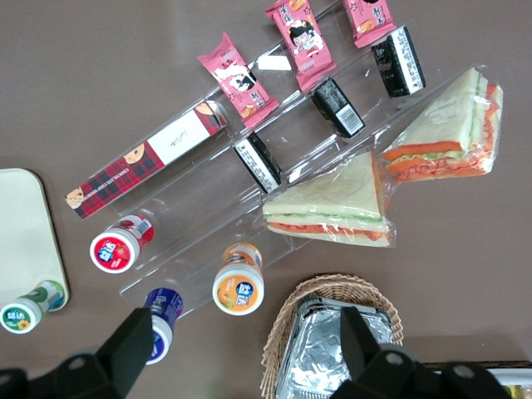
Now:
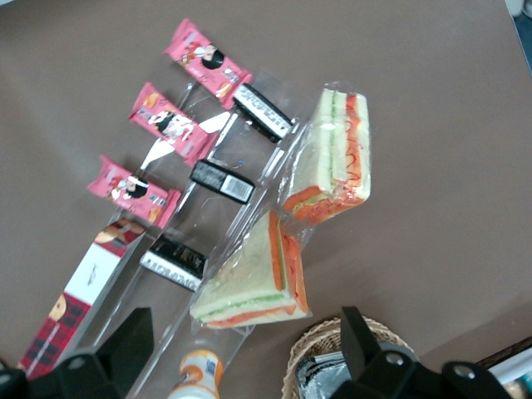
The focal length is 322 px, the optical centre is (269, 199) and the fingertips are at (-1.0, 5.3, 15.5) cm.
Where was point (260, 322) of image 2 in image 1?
[328, 239]
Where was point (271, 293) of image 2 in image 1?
[372, 214]
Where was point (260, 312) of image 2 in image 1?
[339, 230]
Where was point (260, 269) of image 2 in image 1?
[362, 193]
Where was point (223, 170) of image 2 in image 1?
[345, 98]
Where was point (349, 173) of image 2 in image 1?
[483, 145]
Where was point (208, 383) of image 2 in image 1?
[258, 270]
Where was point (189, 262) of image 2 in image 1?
[273, 165]
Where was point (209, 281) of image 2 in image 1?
[293, 188]
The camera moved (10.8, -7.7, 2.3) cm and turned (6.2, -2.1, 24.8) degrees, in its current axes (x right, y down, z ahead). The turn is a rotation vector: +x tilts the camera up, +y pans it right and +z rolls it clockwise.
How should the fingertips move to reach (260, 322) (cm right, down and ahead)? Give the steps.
Match in image 1: (328, 239)
Lens distortion: small
Without the rotation = (328, 239) rotated by (-6.2, 2.1, -24.8) degrees = (360, 242)
Disparity in x = 360 - 260 = 100 px
Pixels from centre = 360 - 269 = 91 px
Depth = (focal length * move right - pixels from centre * move ahead) / disparity = (322 * 10.8 - 91 * 2.3) / 100 = (3477.6 - 209.3) / 100 = 3268.3 / 100 = 32.7 cm
Right of the camera = (x - centre x) * depth / focal length = (260 - 269) * 32.7 / 322 = -0.9 cm
Down from the camera = (y - centre y) * depth / focal length = (322 - 199) * 32.7 / 322 = 12.5 cm
From the fingertips = (right, down, depth) - fingertips = (-0.9, 12.5, 32.7) - (-1.0, 5.3, 15.5) = (0.1, 7.2, 17.2) cm
Would the fingertips close on that exact spot? no
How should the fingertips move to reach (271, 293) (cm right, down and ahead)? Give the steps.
Match in image 1: (372, 214)
Lens distortion: small
Without the rotation = (372, 214) rotated by (-6.2, 2.1, -24.8) degrees = (389, 200)
Disparity in x = 389 - 271 = 118 px
Pixels from centre = 389 - 269 = 120 px
Depth = (focal length * move right - pixels from centre * move ahead) / disparity = (322 * 10.8 - 120 * 2.3) / 118 = (3477.6 - 276) / 118 = 3201.6 / 118 = 27.1 cm
Right of the camera = (x - centre x) * depth / focal length = (271 - 269) * 27.1 / 322 = 0.2 cm
Down from the camera = (y - centre y) * depth / focal length = (293 - 199) * 27.1 / 322 = 7.9 cm
From the fingertips = (right, down, depth) - fingertips = (0.2, 7.9, 27.1) - (-1.0, 5.3, 15.5) = (1.2, 2.6, 11.6) cm
Would the fingertips close on that exact spot? no
